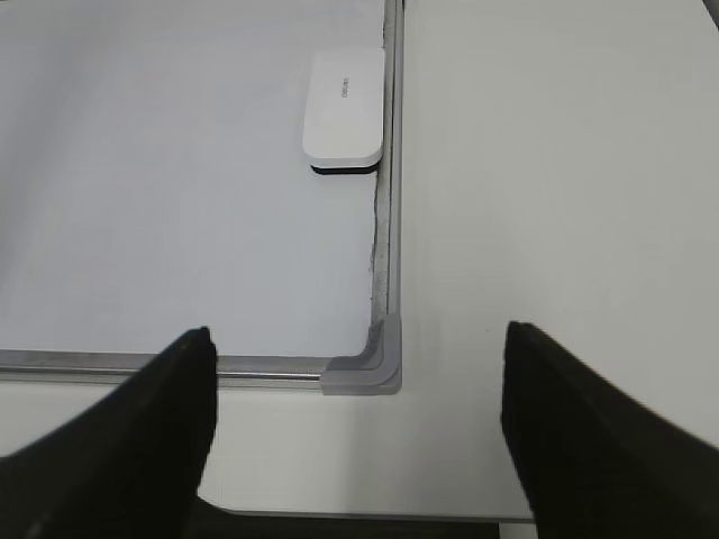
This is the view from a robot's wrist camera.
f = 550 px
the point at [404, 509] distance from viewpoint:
31 cm.
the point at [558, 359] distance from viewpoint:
10 cm.
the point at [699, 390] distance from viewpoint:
33 cm.
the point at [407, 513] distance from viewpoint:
31 cm.
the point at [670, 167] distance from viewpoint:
42 cm.
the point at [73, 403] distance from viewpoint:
35 cm.
